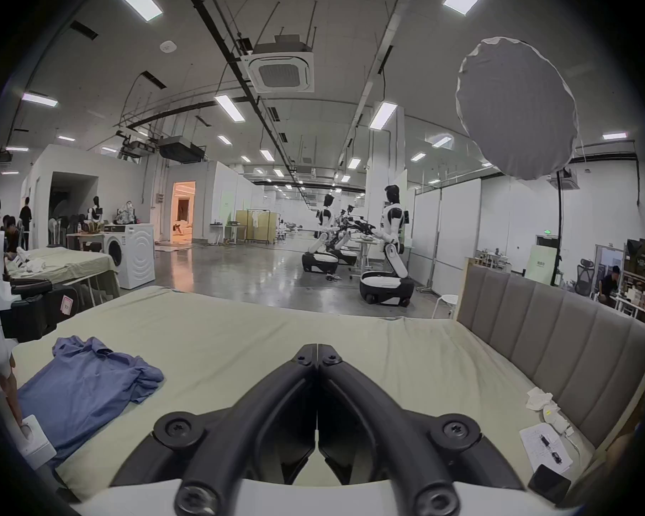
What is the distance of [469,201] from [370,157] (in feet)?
13.368

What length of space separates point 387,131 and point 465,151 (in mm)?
3857

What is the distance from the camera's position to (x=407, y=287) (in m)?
2.382

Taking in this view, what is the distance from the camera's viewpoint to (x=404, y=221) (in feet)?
7.769

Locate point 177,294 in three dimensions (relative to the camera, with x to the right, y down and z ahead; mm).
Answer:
(-865, 218, 993)

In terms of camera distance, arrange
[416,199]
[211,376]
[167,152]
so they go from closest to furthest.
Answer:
[211,376] → [416,199] → [167,152]

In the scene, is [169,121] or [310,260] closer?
[310,260]

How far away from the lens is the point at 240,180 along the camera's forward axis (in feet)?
24.645

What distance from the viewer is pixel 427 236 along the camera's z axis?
3.334m

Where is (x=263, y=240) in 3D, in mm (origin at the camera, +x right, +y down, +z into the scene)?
(-2325, -702, 7673)

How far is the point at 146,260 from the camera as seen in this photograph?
6.911 feet

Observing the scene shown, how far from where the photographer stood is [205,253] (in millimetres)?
5098

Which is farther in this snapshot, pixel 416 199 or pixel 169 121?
pixel 169 121

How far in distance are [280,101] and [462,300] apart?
23.672 feet

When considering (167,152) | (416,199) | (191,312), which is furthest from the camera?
(167,152)

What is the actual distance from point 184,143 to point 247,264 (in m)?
4.647

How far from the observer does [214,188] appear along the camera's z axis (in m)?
6.132

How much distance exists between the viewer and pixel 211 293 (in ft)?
7.738

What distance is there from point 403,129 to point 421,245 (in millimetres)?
4235

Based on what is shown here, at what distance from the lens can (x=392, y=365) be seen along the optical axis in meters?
0.620

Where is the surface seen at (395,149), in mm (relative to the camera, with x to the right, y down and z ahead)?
(2228, -3309, 5350)

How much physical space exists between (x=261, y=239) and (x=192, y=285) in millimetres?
5249

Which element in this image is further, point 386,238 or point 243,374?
point 386,238
